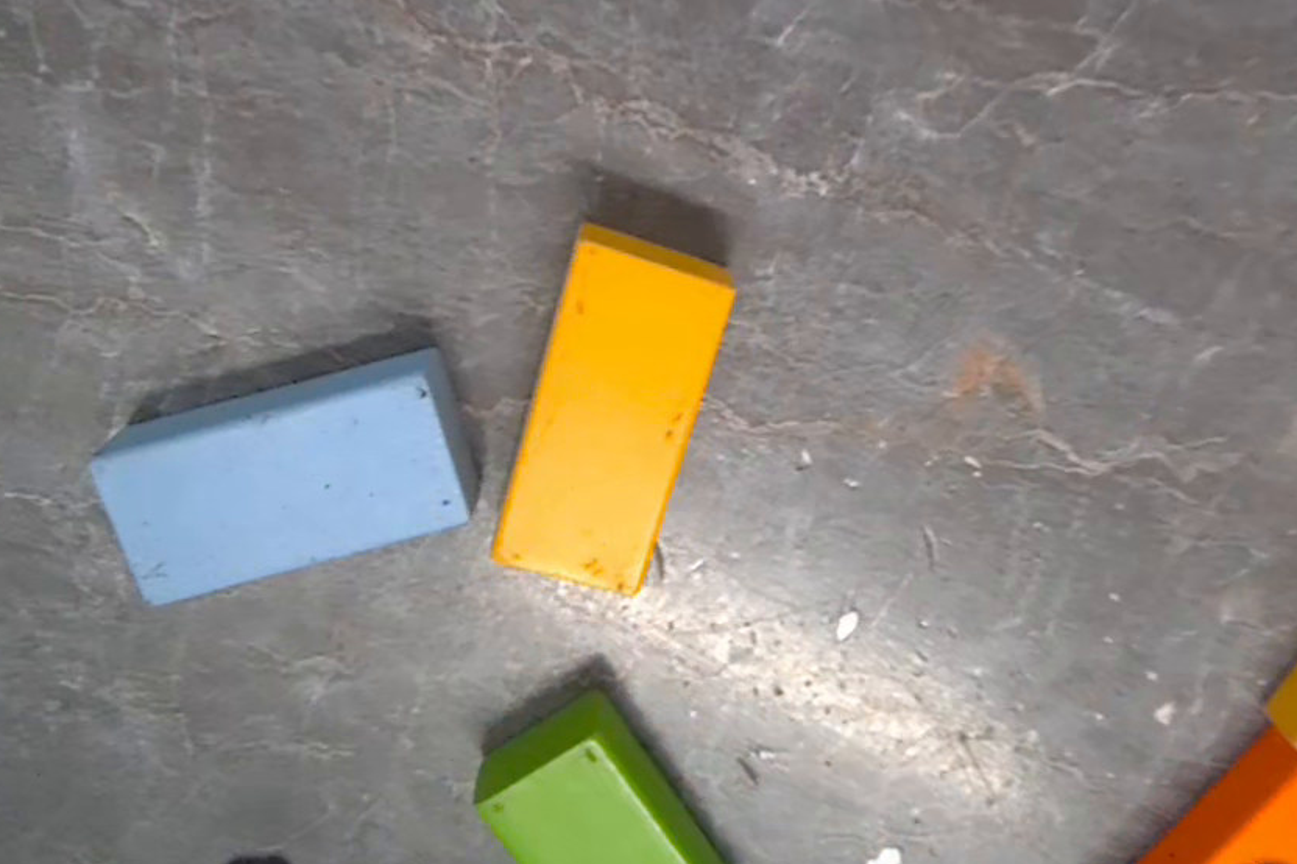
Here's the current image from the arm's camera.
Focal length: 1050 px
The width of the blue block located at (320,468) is 3.0cm.
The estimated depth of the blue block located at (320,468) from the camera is 18.4cm.
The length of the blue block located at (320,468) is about 6.1cm.
